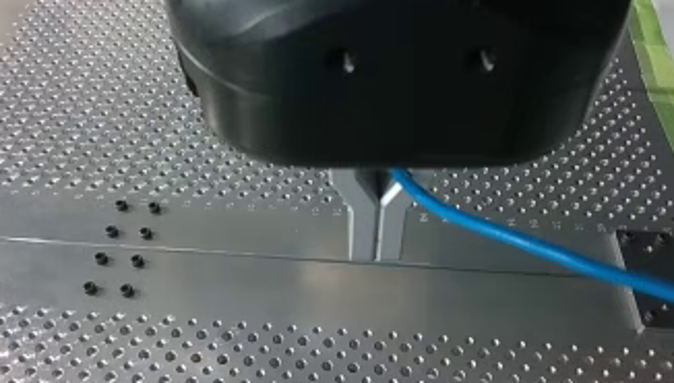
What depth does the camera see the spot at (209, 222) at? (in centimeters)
Maybe 56.4cm.
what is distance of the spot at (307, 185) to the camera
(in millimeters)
It's about 599mm away.
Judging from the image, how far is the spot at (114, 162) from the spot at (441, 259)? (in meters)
I get 0.326m.
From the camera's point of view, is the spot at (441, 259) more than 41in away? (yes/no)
no
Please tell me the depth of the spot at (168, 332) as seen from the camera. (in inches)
19.2in from the camera.
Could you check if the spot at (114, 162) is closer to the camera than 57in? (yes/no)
yes
